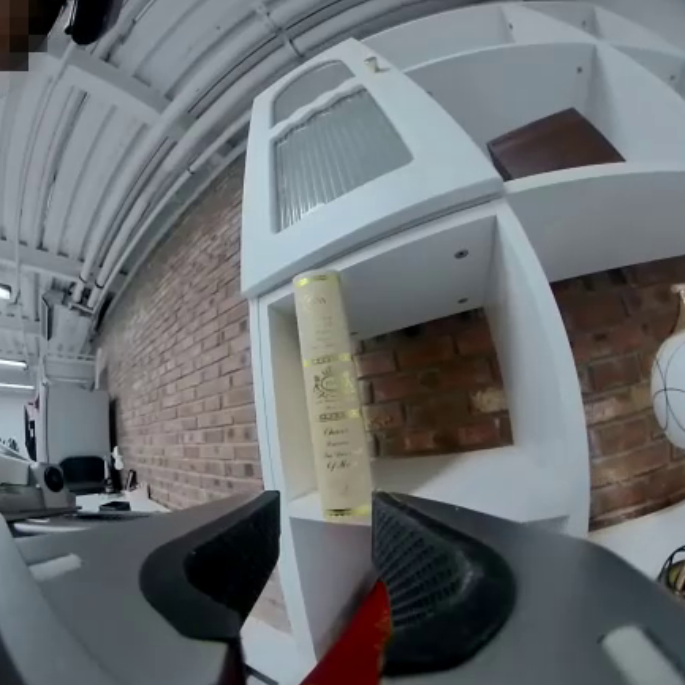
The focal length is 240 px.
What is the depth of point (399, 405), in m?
0.488
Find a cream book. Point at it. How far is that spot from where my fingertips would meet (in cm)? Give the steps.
Where the fingertips would meet: pixel (311, 481), depth ≈ 10.7 cm
Cream book: pixel (331, 388), depth ≈ 19.8 cm
Ahead = object depth − fingertip depth = 19.8 − 10.7 = 9.1 cm
Right of the fingertips ≈ 1.1 cm
Down from the fingertips ≈ -3.7 cm
Distance = √(ahead² + right² + down²) = √(9.1² + 1.1² + (-3.7)²) = 9.9 cm
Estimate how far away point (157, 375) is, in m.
1.163
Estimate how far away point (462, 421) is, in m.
0.418
